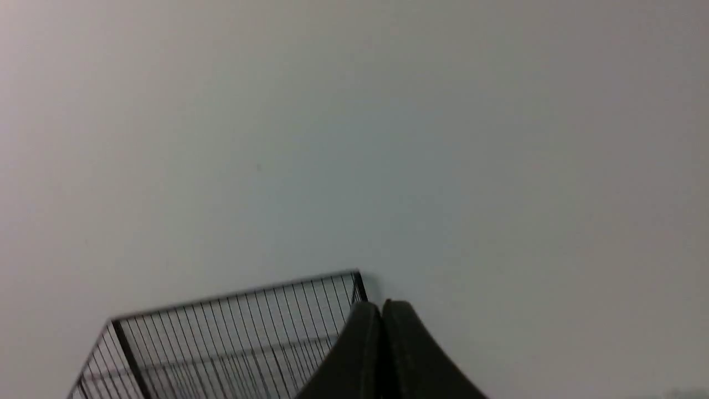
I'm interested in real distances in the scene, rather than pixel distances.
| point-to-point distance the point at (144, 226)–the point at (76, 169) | 113 millimetres |
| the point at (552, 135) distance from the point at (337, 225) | 259 millimetres |
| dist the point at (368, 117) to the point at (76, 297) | 488 millimetres |
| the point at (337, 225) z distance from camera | 601 millimetres |
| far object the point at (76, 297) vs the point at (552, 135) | The point at (76, 297) |
